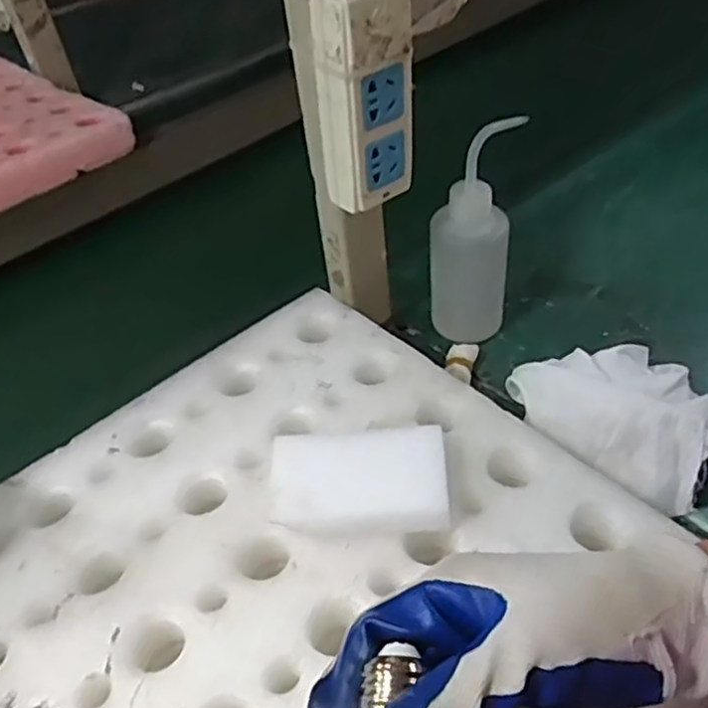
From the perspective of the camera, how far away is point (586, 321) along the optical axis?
616mm

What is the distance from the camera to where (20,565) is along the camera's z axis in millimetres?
413

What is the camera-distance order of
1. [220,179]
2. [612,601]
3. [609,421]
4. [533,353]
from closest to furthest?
1. [612,601]
2. [609,421]
3. [533,353]
4. [220,179]

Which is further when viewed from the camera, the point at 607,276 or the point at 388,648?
the point at 607,276

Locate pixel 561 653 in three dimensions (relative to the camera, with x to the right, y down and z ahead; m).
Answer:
(0.067, 0.097, 0.224)

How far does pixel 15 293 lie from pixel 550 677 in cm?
67.0

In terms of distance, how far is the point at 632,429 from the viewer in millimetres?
474

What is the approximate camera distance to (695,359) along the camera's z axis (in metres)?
0.574

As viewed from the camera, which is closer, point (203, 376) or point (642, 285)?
point (203, 376)

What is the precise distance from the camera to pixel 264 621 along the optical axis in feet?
1.220

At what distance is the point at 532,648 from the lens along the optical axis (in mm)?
224

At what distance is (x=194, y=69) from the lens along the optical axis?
3.369 ft

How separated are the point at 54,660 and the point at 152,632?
48 mm

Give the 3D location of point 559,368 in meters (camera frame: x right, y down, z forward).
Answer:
(0.150, 0.011, 0.517)

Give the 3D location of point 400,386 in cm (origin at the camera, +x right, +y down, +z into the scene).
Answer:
(3.1, 2.2, 48.1)

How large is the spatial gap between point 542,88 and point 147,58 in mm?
834

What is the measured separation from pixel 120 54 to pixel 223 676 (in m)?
0.977

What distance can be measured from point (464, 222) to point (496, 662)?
0.369 m

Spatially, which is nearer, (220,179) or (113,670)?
(113,670)

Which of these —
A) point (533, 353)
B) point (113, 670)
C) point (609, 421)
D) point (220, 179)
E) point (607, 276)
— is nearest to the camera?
point (113, 670)

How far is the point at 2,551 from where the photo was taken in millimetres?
419

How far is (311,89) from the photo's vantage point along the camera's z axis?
454 mm

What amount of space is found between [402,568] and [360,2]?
0.306m
